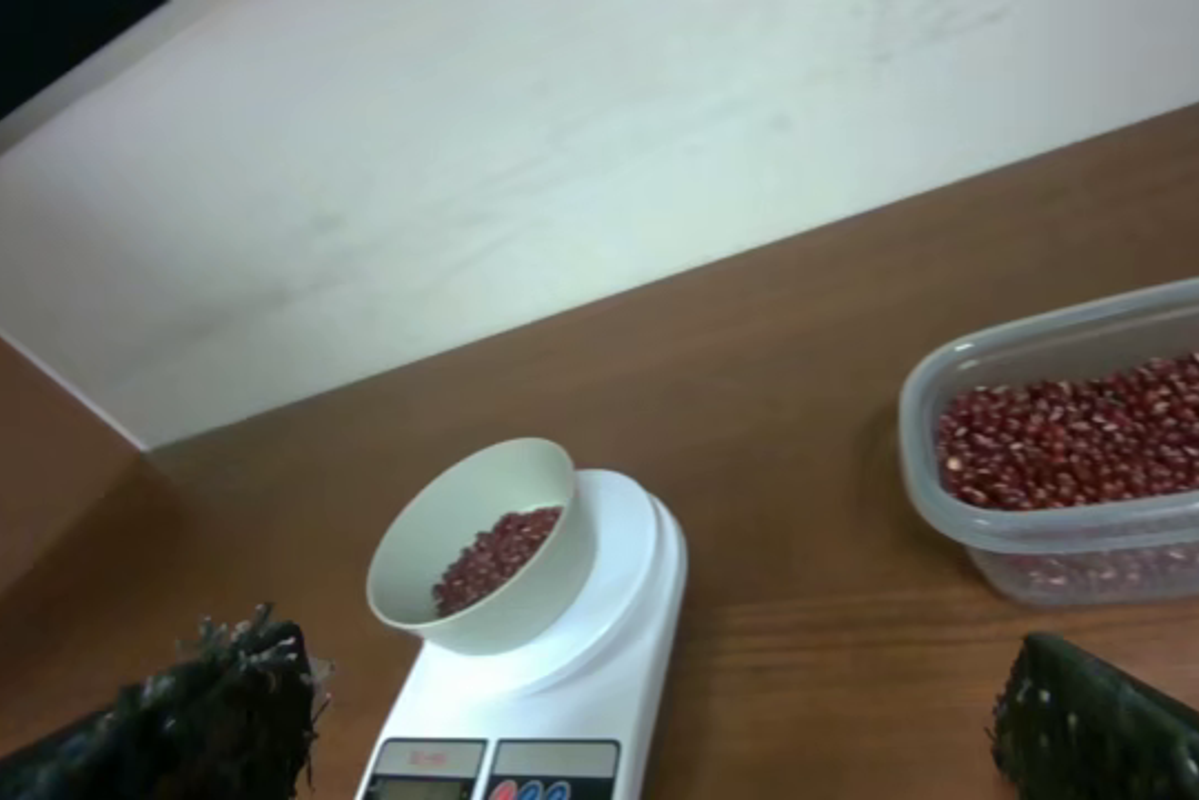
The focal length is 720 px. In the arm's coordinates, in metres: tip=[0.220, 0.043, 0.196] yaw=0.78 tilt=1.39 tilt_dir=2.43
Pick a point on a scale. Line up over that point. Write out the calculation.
Scale: pixel (518, 723)
Going straight down, the gripper lands: below the image
Offset right in the image ≈ -0.165 m
Offset up in the image ≈ 0.129 m
Image right, in the arm's axes = (cos(yaw), sin(yaw)) = (cos(0.78), sin(0.78)) = (0.711, 0.703)
Image up, in the arm's axes = (-sin(yaw), cos(yaw)) = (-0.703, 0.711)
Move = offset right · image right + offset up · image up = -0.165 · (0.711, 0.703) + 0.129 · (-0.703, 0.711) = (-0.208, -0.024) m
Goal = tip + move = (0.220, 0.043) + (-0.208, -0.024) = (0.012, 0.019) m
Length of the move = √((-0.208)² + (-0.024)²) = 0.209 m
Lined up before the move (within 0.02 m)? 0.209 ≥ 0.02, so no
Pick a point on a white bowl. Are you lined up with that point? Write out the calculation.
White bowl: pixel (518, 476)
Going straight down, the gripper lands: below the image
Offset right in the image ≈ -0.162 m
Offset up in the image ≈ 0.256 m
Image right, in the arm's axes = (cos(yaw), sin(yaw)) = (cos(0.78), sin(0.78)) = (0.711, 0.703)
Image up, in the arm's axes = (-sin(yaw), cos(yaw)) = (-0.703, 0.711)
Move = offset right · image right + offset up · image up = -0.162 · (0.711, 0.703) + 0.256 · (-0.703, 0.711) = (-0.295, 0.068) m
Goal = tip + move = (0.220, 0.043) + (-0.295, 0.068) = (-0.075, 0.111) m
Length of the move = √((-0.295)² + 0.068²) = 0.303 m
Lined up (within 0.02 m)? 0.303 ≥ 0.02, so no
